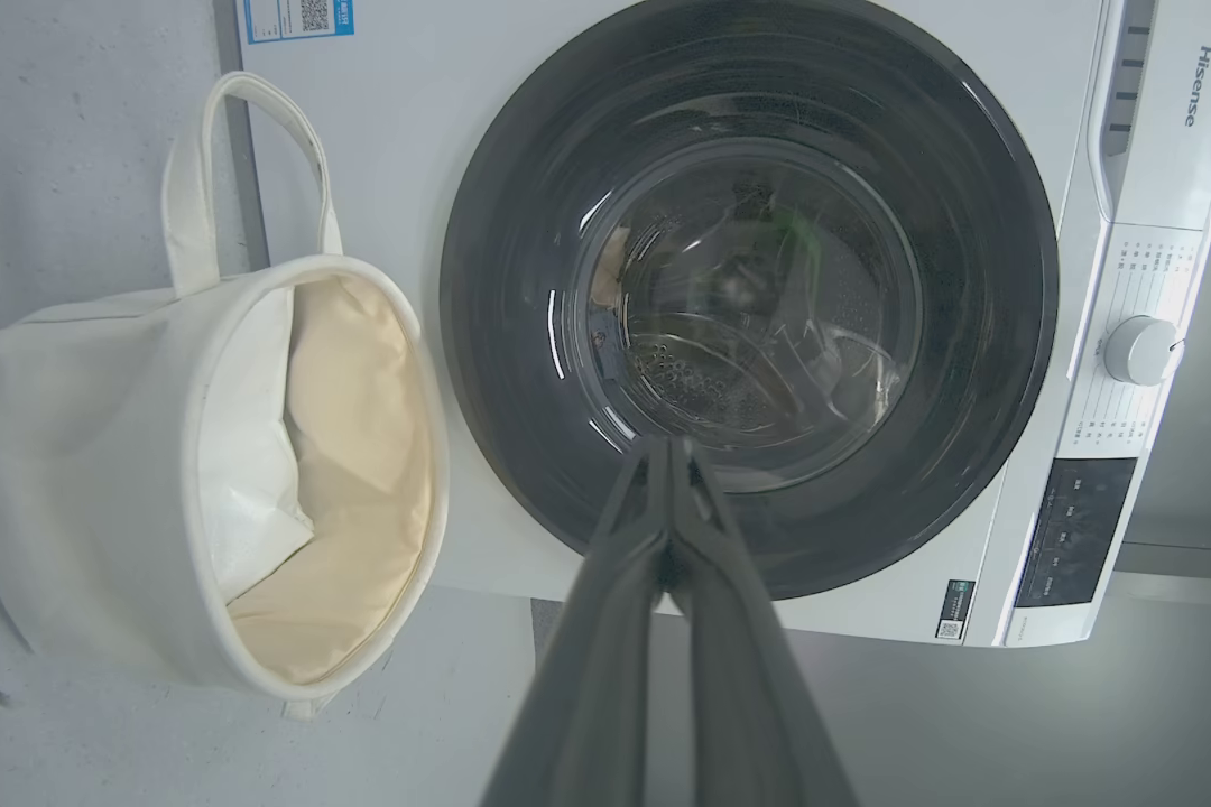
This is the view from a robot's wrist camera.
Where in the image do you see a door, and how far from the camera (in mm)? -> (977, 281), 391mm
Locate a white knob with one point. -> (1140, 351)
